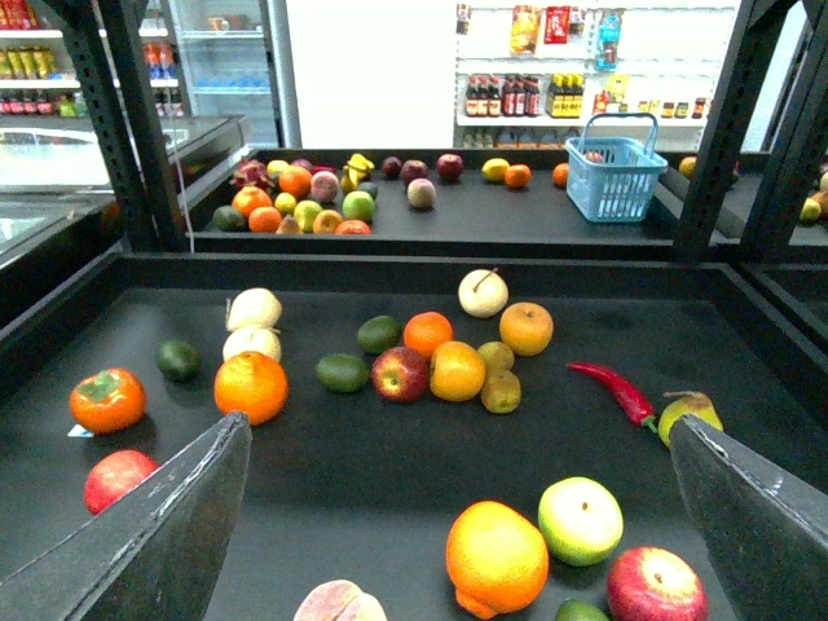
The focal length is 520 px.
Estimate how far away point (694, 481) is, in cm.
9.4
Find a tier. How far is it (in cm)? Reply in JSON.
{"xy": [387, 492], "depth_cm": 60.8}
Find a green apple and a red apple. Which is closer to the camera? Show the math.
Green apple: at (581, 520), depth ≈ 50.4 cm
Red apple: at (400, 374), depth ≈ 70.9 cm
Comparison: 50.4 < 70.9
Answer: green apple
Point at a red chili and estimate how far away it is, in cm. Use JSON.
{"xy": [615, 390], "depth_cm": 74.5}
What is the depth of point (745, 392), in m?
0.757
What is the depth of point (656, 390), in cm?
76.5
